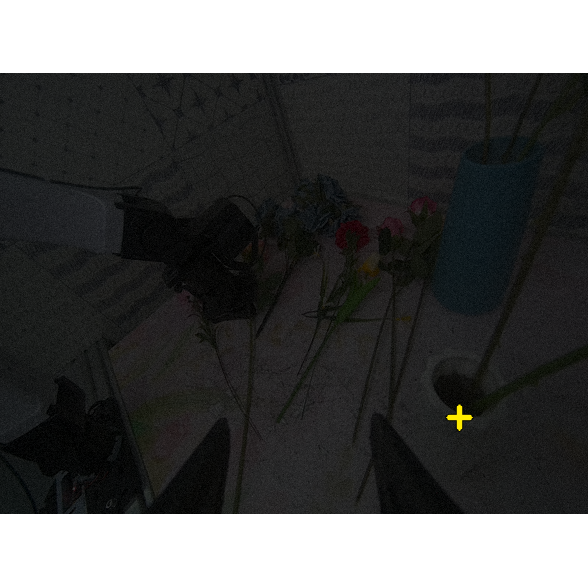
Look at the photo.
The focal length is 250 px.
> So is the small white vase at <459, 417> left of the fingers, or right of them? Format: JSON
{"answer": "right"}
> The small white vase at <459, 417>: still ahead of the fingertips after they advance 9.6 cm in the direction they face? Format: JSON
{"answer": false}
